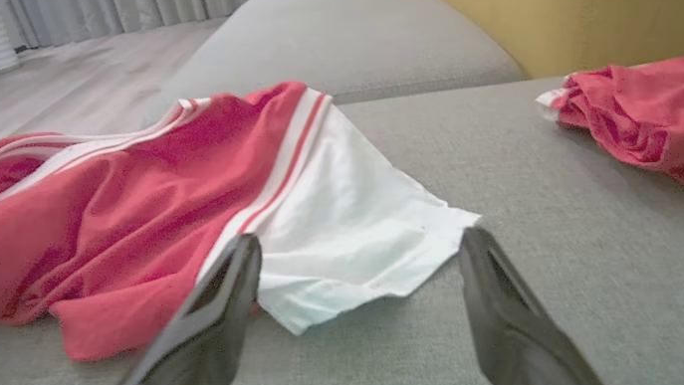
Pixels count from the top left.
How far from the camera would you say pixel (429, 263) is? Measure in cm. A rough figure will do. 24
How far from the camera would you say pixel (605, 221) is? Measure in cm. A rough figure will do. 26
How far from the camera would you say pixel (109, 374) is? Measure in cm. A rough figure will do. 22
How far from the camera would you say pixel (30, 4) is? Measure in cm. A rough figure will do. 365
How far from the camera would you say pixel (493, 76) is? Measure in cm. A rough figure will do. 67
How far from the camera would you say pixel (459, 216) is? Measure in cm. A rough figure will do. 26
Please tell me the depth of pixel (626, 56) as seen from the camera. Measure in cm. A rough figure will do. 58
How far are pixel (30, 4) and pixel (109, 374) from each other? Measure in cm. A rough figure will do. 432
